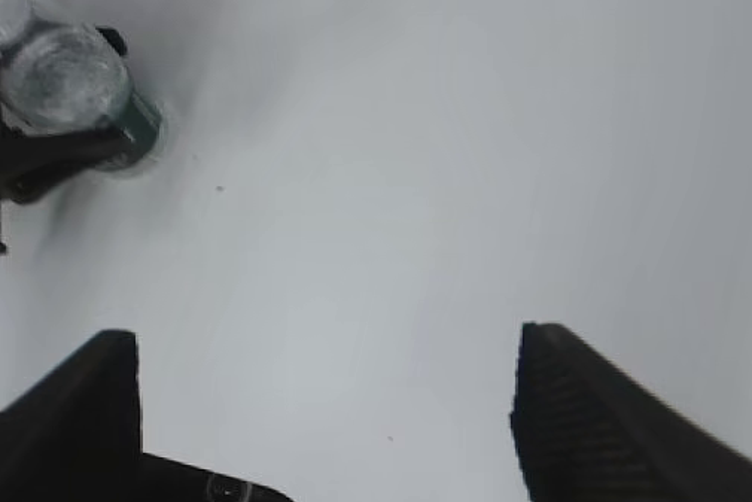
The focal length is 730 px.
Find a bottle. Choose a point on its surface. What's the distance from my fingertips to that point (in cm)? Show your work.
Where the fingertips would meet: at (329, 383), depth ≈ 12.1 cm
Bottle: at (63, 79), depth ≈ 36.3 cm
Forward = object depth - fingertip depth = 36.3 - 12.1 = 24.2 cm
Right of the fingertips ≈ -13.4 cm
Down from the fingertips ≈ -10.0 cm
Total distance = sqrt(forward^2 + right^2 + down^2) = sqrt(24.2^2 + (-13.4)^2 + (-10.0)^2) = 29.4 cm
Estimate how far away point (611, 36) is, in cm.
43.3
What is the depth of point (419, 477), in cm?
41.4
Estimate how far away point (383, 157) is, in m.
0.446
